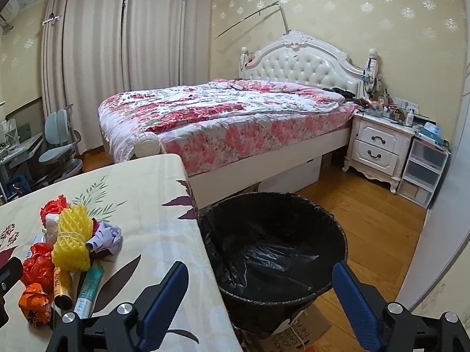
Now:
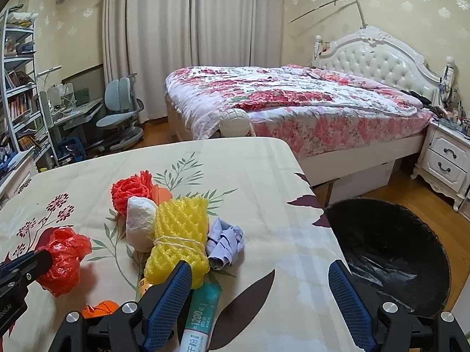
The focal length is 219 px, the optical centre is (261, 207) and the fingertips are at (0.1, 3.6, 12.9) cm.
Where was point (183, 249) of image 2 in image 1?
[69, 239]
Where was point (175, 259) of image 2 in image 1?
[64, 245]
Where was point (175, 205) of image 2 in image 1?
[66, 212]
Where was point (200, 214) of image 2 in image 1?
[80, 216]
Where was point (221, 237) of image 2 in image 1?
[98, 232]
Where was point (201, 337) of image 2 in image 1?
[86, 302]
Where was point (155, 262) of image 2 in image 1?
[54, 249]
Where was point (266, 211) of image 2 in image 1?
[144, 213]
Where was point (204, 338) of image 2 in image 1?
[88, 303]
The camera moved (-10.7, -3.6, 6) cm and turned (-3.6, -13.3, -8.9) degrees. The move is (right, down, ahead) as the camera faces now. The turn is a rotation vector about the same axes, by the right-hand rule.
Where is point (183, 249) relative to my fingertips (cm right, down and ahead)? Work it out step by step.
In image 1: (69, 239)
Lens distortion: large, but it has little effect on this depth
Without the rotation = (69, 239) rotated by (3.6, 13.3, 8.9) degrees = (144, 199)
Shift in y = 199 - 249 = -50 px
Pixels from centre = 199 - 207 = -8 px
Depth = (focal length * move down - pixels from centre * move ahead) / shift = (219 * (-3.6) - (-8) * 6) / (-50) = (-788.4 - (-48)) / (-50) = -740.4 / (-50) = 14.8 cm
Right of the camera ~ -5.6 cm
Down from the camera ~ 3.0 cm
Offset = (right, down, depth) - fingertips = (-5.6, 3.0, 14.8) - (0.1, 3.6, 12.9) = (-5.7, -0.6, 1.9) cm
Would the fingertips close on that exact spot? no
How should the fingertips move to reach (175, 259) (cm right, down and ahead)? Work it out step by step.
In image 1: (64, 245)
Lens distortion: large, but it has little effect on this depth
Without the rotation = (64, 245) rotated by (3.6, 13.3, 8.9) degrees = (140, 204)
Shift in y = 204 - 259 = -55 px
Pixels from centre = 204 - 207 = -3 px
Depth = (focal length * move down - pixels from centre * move ahead) / shift = (219 * (-3.6) - (-3) * 6) / (-55) = (-788.4 - (-18)) / (-55) = -770.4 / (-55) = 14.0 cm
Right of the camera ~ -6.0 cm
Down from the camera ~ 3.6 cm
Offset = (right, down, depth) - fingertips = (-6.0, 3.6, 14.0) - (0.1, 3.6, 12.9) = (-6.1, 0.0, 1.1) cm
Would the fingertips close on that exact spot? no
